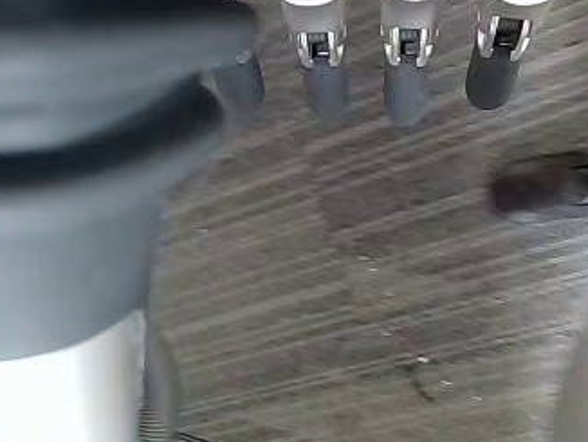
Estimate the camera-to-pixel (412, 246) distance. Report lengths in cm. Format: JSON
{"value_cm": 63.6}
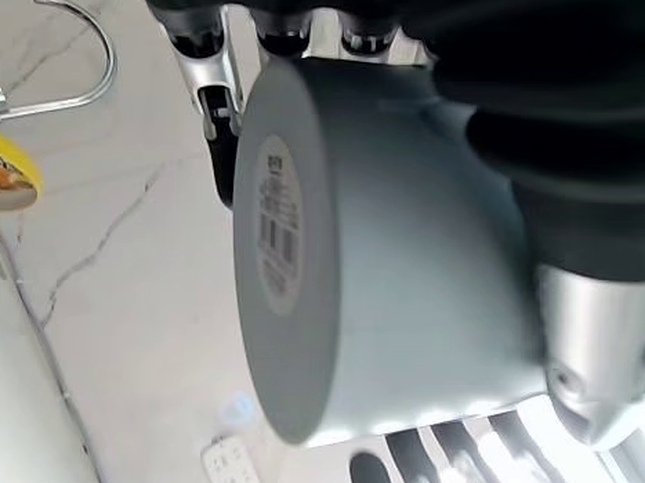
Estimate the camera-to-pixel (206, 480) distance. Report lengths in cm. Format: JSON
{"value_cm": 69.1}
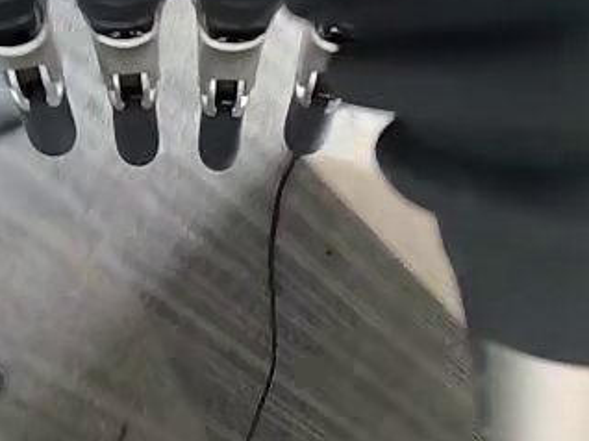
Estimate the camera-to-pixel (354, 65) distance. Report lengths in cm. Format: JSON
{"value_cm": 6.9}
